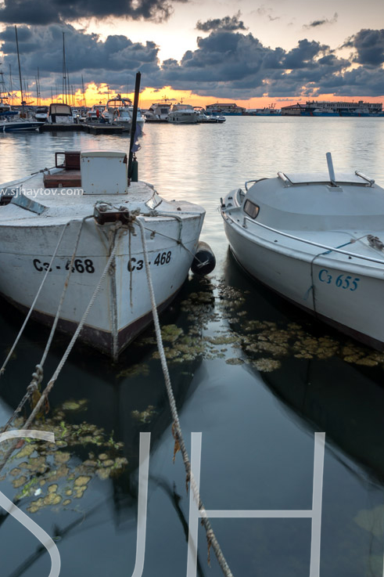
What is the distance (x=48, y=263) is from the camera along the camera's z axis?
8293mm

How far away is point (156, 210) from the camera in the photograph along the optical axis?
10.2 metres

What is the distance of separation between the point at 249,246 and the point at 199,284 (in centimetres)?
227

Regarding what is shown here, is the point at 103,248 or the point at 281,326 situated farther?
the point at 281,326

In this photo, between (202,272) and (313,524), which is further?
(202,272)

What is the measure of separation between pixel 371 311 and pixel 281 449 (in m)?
3.27

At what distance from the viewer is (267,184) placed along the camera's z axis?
464 inches

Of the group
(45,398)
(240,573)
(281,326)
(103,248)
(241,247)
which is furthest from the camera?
(241,247)

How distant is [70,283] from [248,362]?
364cm

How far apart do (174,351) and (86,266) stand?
2407mm

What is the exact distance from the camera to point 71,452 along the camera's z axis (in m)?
6.10

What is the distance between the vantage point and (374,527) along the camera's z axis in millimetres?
5006

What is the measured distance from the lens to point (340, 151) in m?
54.5

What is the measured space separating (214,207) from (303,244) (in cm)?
1312

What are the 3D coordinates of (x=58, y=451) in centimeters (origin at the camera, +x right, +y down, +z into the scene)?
(-182, 222, 609)

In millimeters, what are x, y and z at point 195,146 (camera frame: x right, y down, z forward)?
(572, -19396, 61741)

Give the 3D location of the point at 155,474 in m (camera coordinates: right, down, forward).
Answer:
(-0.49, 2.47, 5.88)

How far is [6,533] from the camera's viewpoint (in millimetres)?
4967

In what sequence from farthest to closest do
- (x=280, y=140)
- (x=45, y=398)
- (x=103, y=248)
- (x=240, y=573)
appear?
(x=280, y=140)
(x=103, y=248)
(x=45, y=398)
(x=240, y=573)

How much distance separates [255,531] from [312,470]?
1348 millimetres

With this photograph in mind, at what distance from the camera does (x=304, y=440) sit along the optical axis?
6524 millimetres

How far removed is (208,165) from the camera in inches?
1555

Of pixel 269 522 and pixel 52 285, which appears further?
pixel 52 285
